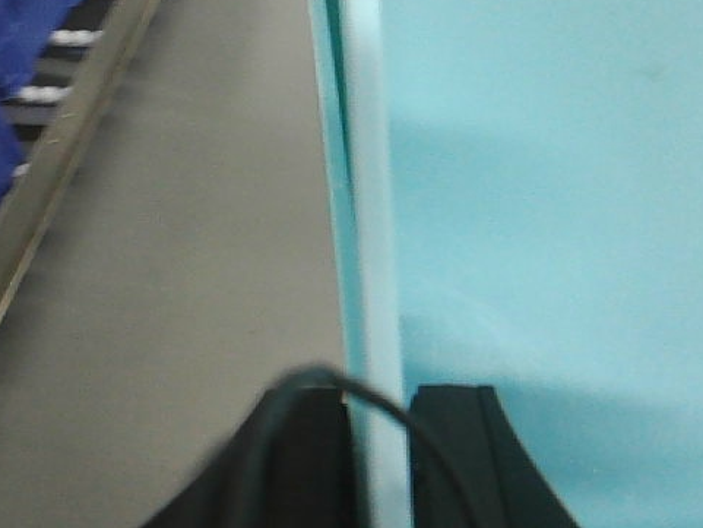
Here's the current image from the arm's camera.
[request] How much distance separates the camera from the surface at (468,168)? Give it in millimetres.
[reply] About 183 mm.
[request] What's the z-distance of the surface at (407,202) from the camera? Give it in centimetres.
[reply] About 18.5 cm.
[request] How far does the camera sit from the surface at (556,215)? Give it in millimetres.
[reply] About 181 mm.
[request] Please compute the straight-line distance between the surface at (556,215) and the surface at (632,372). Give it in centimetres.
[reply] About 4.3 cm.
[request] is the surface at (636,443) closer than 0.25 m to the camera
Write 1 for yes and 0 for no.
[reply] 1
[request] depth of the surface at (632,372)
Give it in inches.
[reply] About 7.0 in.
